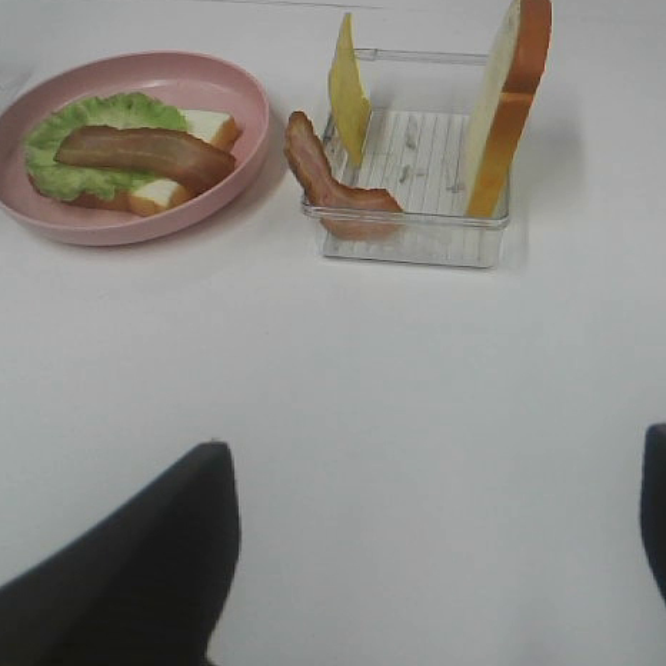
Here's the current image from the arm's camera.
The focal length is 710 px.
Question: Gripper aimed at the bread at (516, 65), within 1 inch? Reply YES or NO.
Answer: NO.

